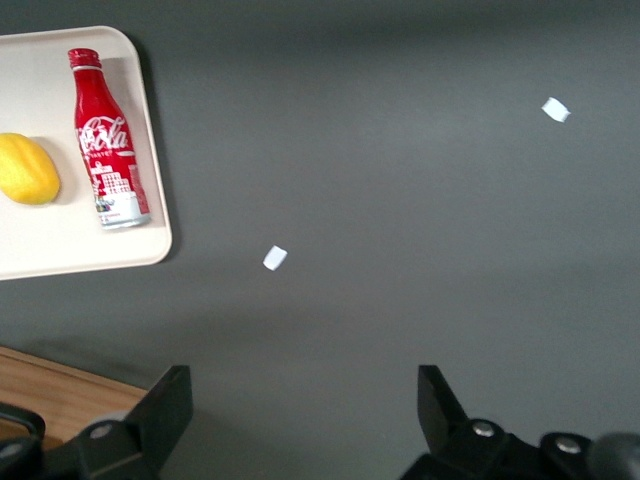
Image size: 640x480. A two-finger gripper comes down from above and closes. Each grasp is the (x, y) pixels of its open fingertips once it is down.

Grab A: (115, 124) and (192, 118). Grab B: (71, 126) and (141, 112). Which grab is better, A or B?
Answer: B

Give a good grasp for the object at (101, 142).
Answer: [[76, 153], [150, 139]]

